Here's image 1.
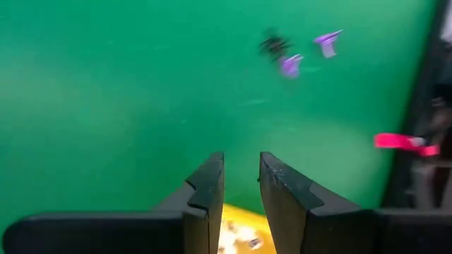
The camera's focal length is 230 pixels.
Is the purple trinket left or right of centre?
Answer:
right
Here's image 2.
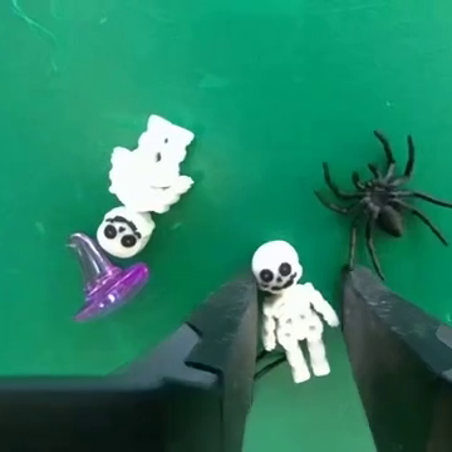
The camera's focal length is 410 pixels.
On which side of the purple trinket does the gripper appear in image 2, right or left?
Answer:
right
